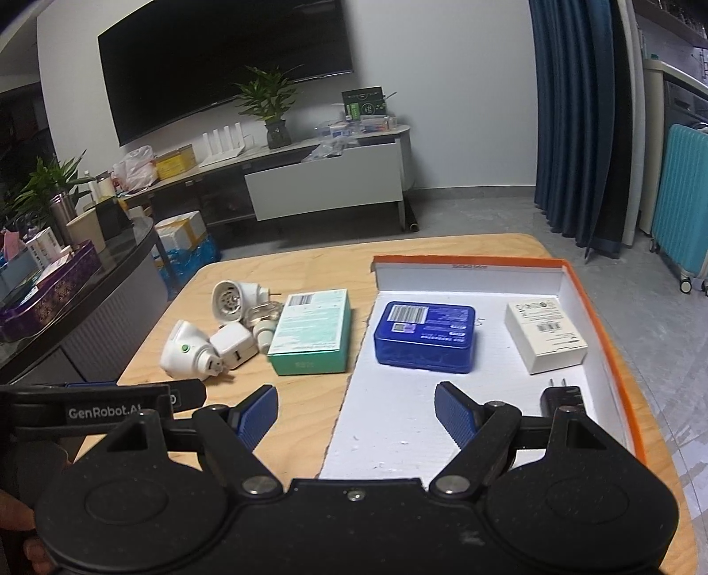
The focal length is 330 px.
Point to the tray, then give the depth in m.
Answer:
(594, 354), 0.228 m

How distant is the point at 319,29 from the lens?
1068 mm

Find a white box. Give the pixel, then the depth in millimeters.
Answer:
(546, 333), 259 millimeters

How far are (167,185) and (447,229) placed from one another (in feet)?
4.17

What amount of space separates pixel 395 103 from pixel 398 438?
5.050 feet

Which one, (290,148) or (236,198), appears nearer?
(290,148)

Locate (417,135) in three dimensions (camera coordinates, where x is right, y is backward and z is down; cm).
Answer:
(29.7, -142.5, -84.9)

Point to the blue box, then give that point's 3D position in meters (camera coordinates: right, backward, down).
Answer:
(423, 338), at (0.056, -0.273, 0.023)

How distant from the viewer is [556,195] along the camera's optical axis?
3.786 feet

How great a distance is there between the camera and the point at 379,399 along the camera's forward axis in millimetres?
269

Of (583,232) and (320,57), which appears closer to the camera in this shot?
(583,232)

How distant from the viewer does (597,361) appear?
22.2 cm

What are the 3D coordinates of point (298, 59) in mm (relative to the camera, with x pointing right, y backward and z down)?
(-263, -1159, -1131)

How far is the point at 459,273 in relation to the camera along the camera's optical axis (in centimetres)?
35.2

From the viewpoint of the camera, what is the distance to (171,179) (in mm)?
1301

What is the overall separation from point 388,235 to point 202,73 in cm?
123.7

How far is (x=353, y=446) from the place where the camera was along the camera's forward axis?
0.24 m

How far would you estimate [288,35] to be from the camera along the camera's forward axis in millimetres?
1082

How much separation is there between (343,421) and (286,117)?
1567 millimetres

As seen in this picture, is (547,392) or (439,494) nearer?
(439,494)

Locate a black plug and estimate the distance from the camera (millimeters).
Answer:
(561, 395), 210 millimeters
